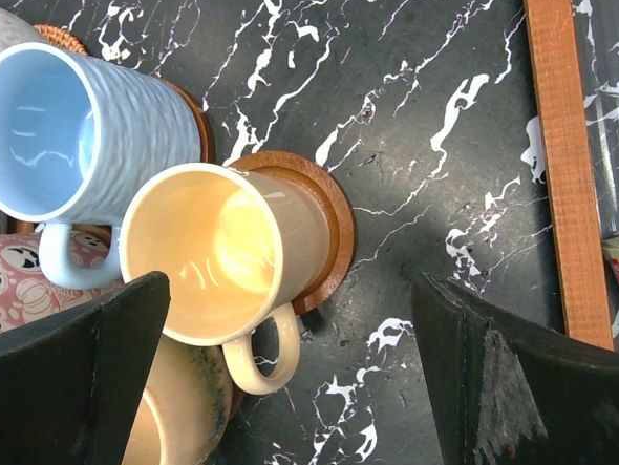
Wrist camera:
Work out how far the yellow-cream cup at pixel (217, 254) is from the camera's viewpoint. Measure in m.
0.225 m, roughly.
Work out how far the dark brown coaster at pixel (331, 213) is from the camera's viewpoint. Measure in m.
0.260 m, roughly.
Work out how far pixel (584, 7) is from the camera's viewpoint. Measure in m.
0.227 m, roughly.
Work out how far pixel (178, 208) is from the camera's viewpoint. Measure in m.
0.203 m, roughly.
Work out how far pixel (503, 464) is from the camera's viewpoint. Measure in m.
0.083 m, roughly.
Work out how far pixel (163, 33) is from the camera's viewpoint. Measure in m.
0.295 m, roughly.
